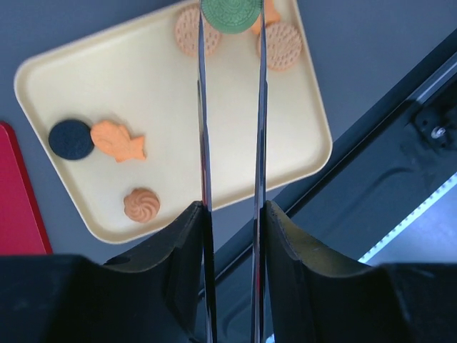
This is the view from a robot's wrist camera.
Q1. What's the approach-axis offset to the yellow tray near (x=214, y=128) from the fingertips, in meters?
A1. Roughly 0.167 meters

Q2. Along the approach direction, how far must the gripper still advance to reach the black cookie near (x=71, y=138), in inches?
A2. Roughly 5.5 inches

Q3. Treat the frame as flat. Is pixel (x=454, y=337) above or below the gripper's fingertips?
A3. Below

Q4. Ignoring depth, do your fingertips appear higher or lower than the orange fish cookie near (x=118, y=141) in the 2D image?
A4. Lower

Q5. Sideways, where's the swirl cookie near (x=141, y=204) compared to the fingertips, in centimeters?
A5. Left: 10.9 centimeters

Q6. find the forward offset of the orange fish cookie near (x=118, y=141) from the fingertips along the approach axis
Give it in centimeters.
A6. Roughly 14.0 centimeters

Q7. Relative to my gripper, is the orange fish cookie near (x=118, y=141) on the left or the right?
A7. Left

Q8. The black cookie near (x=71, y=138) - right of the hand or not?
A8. No

